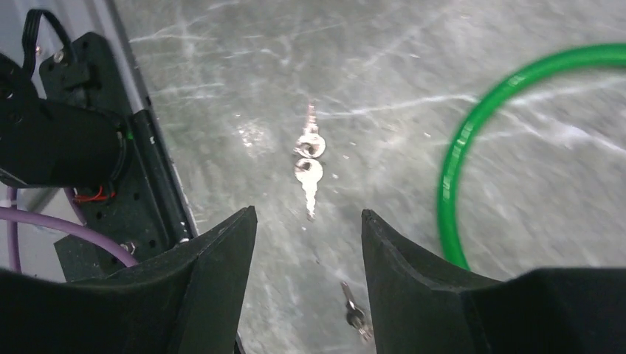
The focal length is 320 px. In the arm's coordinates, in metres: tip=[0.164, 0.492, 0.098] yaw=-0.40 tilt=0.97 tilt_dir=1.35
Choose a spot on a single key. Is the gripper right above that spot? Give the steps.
Single key: at (353, 310)
Going straight down, the gripper lands at: (340, 209)
Error right in the picture: about 0.008 m
Error up in the picture: about -0.070 m
Picture right, in the arm's axes = (cos(yaw), sin(yaw)) = (cos(-0.40), sin(-0.40)) = (0.921, -0.389)
Picture up, in the arm's axes = (-sin(yaw), cos(yaw)) = (0.389, 0.921)
Move = error right * picture right + error up * picture up = 0.008 * (0.921, -0.389) + (-0.070) * (0.389, 0.921) = (-0.020, -0.068) m
New position = tip + move = (0.164, 0.492) + (-0.020, -0.068) = (0.144, 0.424) m
Distance to move = sqrt((-0.020)^2 + (-0.068)^2) = 0.071 m
Lined up (within 0.02 m)? 0.071 >= 0.02, so no
